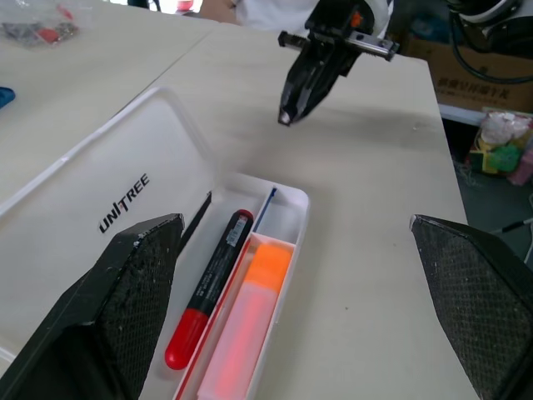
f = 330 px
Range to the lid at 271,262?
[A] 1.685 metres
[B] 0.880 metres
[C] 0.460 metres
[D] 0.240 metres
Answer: D
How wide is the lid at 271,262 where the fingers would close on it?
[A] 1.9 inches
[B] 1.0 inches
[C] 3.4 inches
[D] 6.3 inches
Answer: B
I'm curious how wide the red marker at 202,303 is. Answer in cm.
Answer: 1.6 centimetres
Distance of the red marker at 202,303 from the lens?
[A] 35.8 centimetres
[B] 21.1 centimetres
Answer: B
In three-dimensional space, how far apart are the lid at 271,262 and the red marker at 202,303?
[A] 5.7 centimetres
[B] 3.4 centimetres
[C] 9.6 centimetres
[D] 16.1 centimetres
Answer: A
